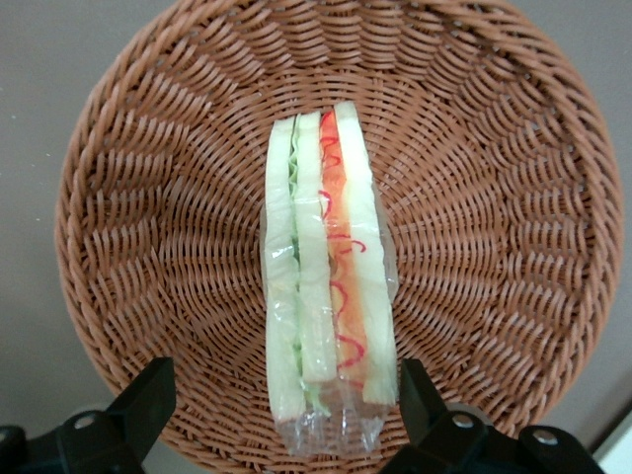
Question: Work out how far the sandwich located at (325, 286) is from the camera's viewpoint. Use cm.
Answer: 15.0 centimetres.

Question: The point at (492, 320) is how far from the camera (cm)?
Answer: 24.5 centimetres.

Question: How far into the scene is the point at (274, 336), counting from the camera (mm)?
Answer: 148 millimetres.

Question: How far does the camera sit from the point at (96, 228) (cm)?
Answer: 21.0 centimetres.

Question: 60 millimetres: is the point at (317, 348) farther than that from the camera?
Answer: Yes.

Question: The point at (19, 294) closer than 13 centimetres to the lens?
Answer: No.

